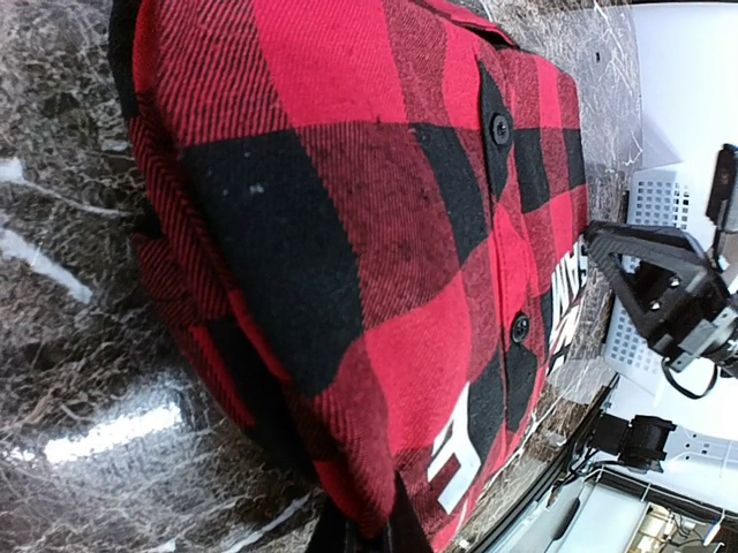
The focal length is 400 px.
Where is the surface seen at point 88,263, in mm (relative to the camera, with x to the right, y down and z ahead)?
(-73, -4, 89)

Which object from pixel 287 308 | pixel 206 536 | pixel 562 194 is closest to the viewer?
pixel 287 308

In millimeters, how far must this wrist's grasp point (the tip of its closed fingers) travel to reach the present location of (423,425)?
22

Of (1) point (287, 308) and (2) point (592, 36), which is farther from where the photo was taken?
(2) point (592, 36)

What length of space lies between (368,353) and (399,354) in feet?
0.033

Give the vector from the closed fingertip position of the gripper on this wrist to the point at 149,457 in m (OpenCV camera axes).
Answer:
(-0.072, 0.005, 0.016)

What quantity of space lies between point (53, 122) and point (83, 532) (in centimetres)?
13.0

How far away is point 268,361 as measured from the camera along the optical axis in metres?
0.069

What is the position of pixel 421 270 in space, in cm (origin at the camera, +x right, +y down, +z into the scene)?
(1.5, -0.2, 9.1)

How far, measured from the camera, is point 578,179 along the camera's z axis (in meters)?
0.226

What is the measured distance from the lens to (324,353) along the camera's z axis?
7.1 centimetres

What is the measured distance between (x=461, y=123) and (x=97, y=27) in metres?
0.115

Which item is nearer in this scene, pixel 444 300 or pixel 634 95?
pixel 444 300

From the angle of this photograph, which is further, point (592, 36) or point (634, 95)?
point (634, 95)

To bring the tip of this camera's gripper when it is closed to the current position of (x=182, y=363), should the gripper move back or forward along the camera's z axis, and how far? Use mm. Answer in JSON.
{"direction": "forward", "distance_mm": 21}

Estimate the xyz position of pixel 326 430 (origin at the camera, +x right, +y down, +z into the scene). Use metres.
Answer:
(-0.006, 0.028, 0.070)

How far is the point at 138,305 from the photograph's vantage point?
10.1 centimetres

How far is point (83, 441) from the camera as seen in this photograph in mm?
93

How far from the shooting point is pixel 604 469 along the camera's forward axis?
73.3 centimetres

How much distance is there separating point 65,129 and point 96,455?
0.096 m

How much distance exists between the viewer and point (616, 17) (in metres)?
0.374

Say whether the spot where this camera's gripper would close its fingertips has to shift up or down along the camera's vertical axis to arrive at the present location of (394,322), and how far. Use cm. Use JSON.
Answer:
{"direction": "up", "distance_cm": 4.5}

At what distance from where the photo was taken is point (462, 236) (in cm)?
11.3

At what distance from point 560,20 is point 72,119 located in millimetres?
341

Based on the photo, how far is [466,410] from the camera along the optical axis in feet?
0.399

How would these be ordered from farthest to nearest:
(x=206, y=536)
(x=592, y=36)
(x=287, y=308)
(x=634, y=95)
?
(x=634, y=95) > (x=592, y=36) > (x=206, y=536) > (x=287, y=308)

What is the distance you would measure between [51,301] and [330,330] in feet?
0.255
